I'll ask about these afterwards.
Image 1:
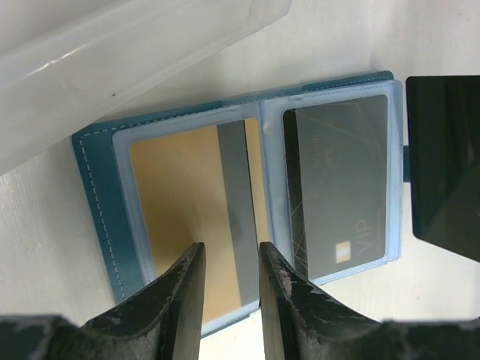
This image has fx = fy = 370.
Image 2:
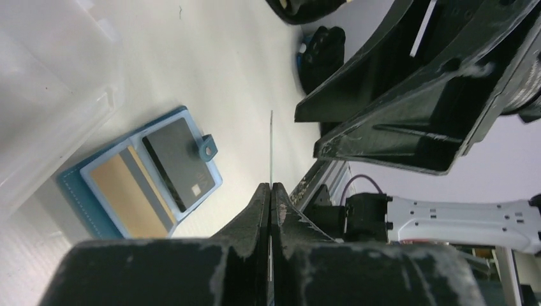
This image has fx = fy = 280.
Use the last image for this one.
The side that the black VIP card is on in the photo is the left.
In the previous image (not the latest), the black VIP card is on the right.
